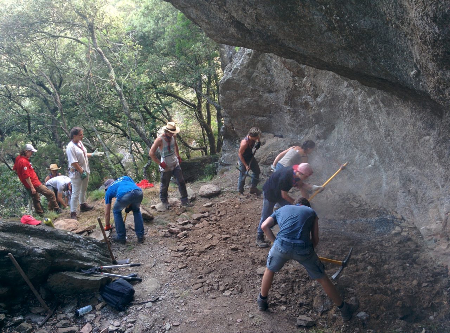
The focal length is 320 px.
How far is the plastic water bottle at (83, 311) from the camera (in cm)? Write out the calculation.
Opposite edges: (74, 314), (92, 307)
Actual size ≈ 23.5 cm
Apparent size = √((92 - 74)² + (314 - 307)²) = 19 px
Distance = focal length × actual size / apparent size = 320 × 23.5 / 19 = 395.8 cm
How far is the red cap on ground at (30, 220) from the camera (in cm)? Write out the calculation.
Opposite edges: (20, 219), (41, 221)
Actual size ≈ 29.4 cm
Apparent size = √((41 - 20)² + (221 - 219)²) = 21 px
Distance = focal length × actual size / apparent size = 320 × 29.4 / 21 = 448.0 cm
